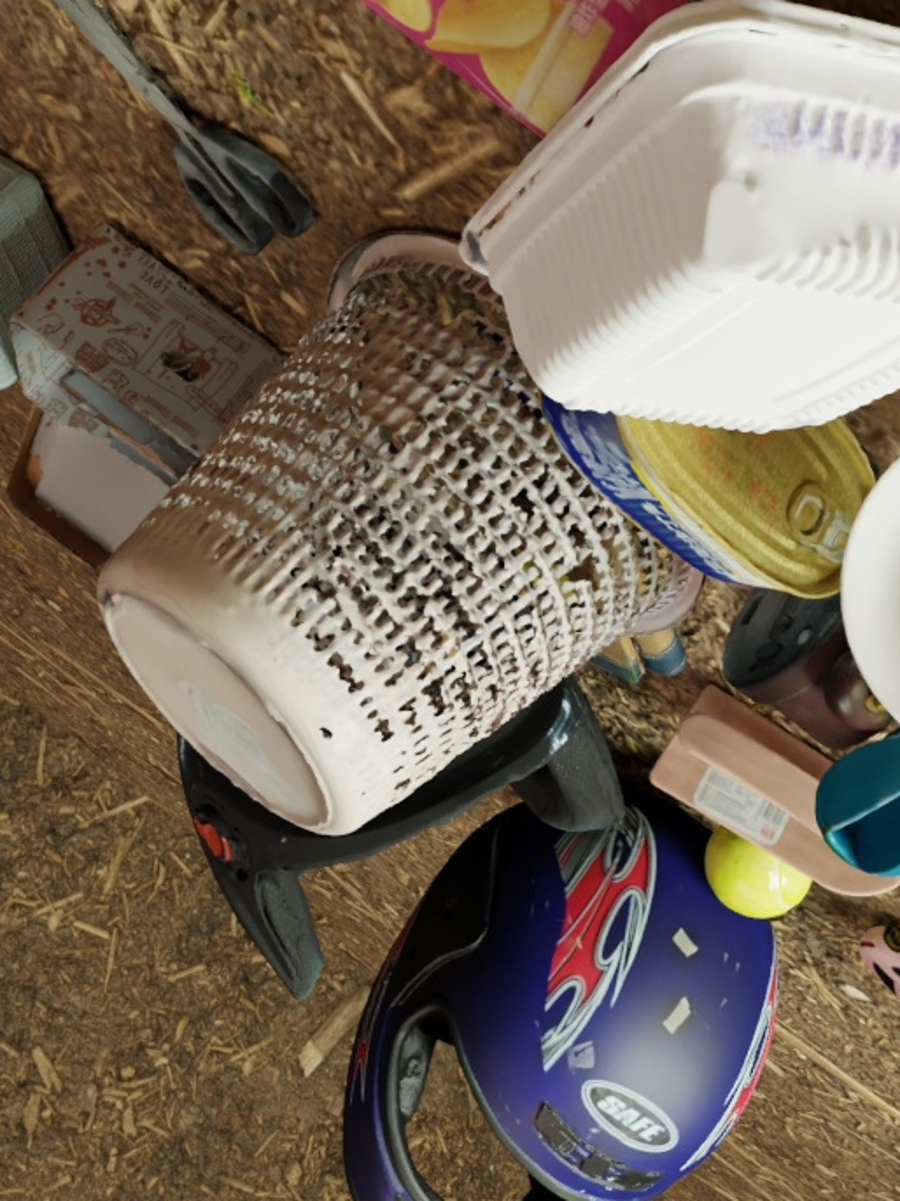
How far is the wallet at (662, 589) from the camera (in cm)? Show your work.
Endpoints: (547, 468), (669, 676)
True size ≈ 12.5 cm
Size in pixels = √((669 - 547)² + (676 - 468)²) = 241 px
Focal length ≈ 1610 px
Distance = focal length · true size / size in pixels = 1610 · 12.5 / 241 = 83.5 cm
